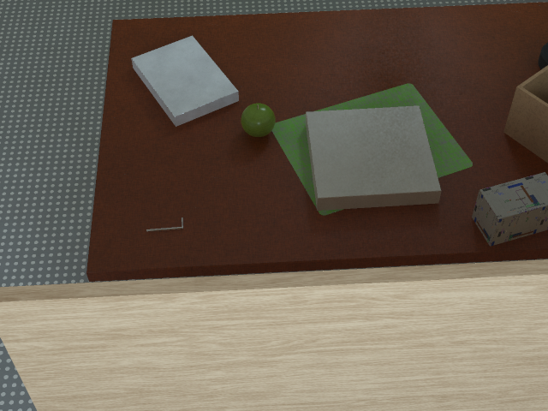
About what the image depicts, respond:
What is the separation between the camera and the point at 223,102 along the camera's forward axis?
5.570ft

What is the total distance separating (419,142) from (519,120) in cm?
19.7

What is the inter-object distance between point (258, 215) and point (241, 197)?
0.176 ft

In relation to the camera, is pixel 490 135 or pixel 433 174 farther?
pixel 490 135

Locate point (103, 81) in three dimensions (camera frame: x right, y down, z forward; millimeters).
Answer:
(-551, -399, 2722)

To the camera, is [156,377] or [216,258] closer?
[156,377]

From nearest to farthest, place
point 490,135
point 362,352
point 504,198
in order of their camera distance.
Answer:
point 362,352
point 504,198
point 490,135

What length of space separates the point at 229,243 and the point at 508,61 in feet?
2.46

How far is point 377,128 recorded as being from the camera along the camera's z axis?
161.7 centimetres

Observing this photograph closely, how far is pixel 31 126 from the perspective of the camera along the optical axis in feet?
8.52

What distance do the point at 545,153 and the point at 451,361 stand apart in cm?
66.0

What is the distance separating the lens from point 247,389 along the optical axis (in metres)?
1.11

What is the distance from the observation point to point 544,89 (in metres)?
1.65

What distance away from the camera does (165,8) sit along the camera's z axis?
295.9 centimetres

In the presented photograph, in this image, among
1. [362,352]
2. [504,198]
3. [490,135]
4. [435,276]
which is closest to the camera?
[435,276]

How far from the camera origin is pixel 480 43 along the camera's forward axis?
183.0 centimetres

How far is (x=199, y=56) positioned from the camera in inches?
69.50

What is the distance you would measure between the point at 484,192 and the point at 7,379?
125.1 cm

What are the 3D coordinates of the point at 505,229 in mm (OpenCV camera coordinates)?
(399, 41, 1453)

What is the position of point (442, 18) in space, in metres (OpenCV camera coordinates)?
(0.376, -0.418, 1.885)

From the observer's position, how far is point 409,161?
1.56 meters

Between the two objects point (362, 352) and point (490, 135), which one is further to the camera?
point (490, 135)

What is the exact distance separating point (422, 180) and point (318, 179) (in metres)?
0.19
